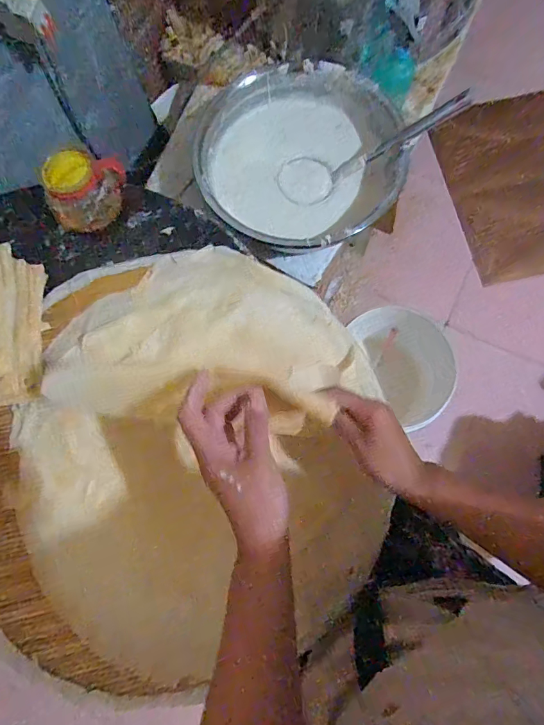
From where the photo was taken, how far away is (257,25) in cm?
88.6

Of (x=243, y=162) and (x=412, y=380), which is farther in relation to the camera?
(x=412, y=380)

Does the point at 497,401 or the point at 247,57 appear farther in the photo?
the point at 497,401

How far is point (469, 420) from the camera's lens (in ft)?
4.822

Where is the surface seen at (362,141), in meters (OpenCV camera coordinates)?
(0.179, -0.436, 0.820)

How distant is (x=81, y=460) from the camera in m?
0.526

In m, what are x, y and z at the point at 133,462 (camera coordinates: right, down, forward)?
(-0.179, 0.129, 0.536)

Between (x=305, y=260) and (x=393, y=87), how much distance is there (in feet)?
1.147

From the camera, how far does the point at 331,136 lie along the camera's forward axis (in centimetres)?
83.0

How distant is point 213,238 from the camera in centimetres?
62.4

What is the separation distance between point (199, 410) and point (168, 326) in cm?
22.7

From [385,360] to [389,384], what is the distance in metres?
0.079

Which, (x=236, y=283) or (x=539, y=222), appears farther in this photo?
(x=539, y=222)

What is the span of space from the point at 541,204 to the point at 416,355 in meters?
0.838

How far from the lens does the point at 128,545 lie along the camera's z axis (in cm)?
51.8

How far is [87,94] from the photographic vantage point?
84.5 cm

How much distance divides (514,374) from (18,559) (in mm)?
1487

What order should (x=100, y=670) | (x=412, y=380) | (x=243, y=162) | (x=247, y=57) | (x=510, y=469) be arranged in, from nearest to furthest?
(x=100, y=670) < (x=243, y=162) < (x=247, y=57) < (x=412, y=380) < (x=510, y=469)

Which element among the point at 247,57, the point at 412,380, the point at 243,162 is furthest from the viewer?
the point at 412,380

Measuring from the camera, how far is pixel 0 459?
0.523m

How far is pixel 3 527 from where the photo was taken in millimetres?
510

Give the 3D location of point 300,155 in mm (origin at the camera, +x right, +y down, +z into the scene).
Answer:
(57, -416, 836)

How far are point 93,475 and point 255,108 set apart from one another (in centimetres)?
73.5
